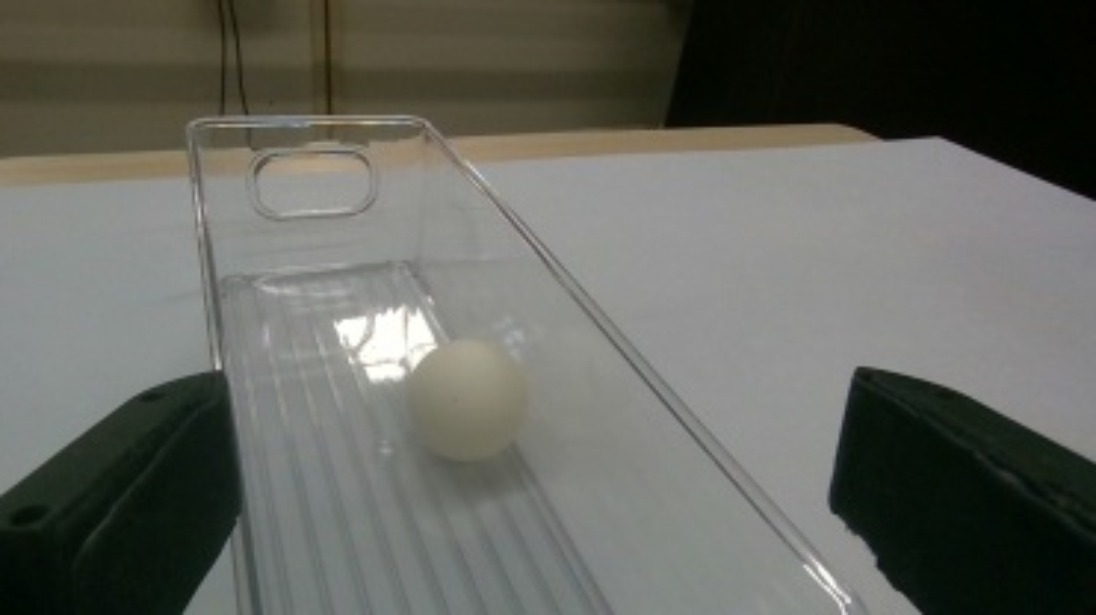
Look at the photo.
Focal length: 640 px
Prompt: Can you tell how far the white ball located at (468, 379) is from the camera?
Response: 20.2 centimeters

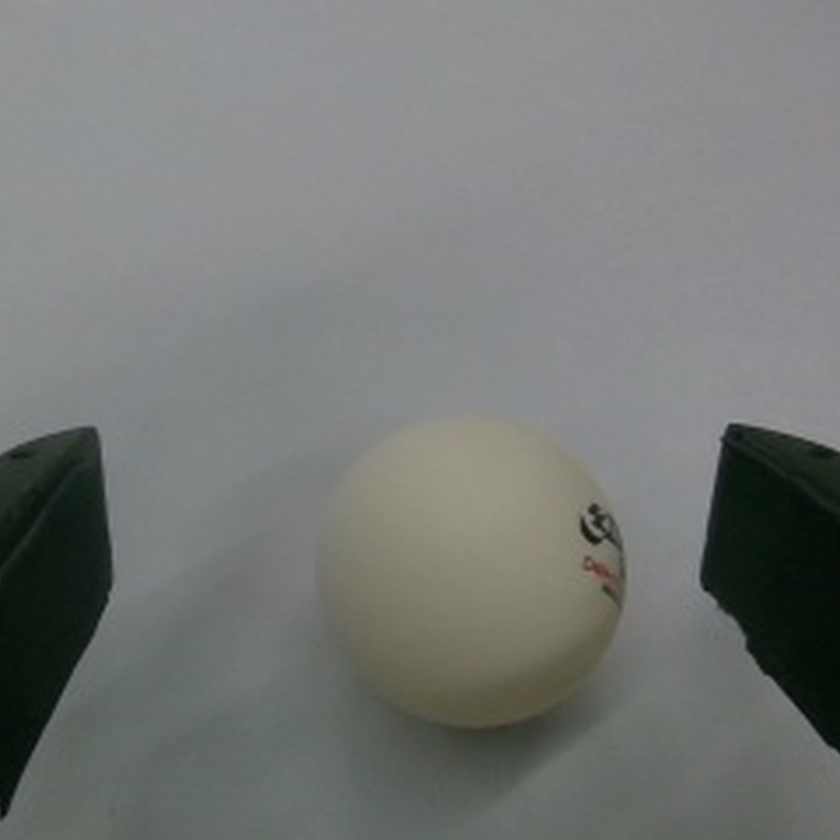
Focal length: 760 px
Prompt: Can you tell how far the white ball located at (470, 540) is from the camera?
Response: 8.6 centimeters

